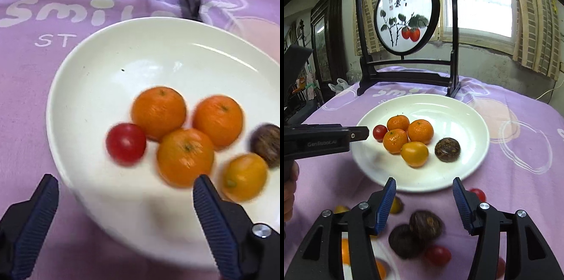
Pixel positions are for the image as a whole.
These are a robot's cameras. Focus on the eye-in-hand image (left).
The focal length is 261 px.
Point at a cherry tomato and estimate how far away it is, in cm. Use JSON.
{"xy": [126, 143], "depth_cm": 17.9}
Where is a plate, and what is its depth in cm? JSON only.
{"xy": [95, 73], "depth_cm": 23.7}
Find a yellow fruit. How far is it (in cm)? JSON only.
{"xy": [244, 177], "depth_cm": 15.9}
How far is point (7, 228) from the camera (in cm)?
7.7
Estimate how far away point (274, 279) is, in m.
0.051
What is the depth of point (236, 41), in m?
0.272
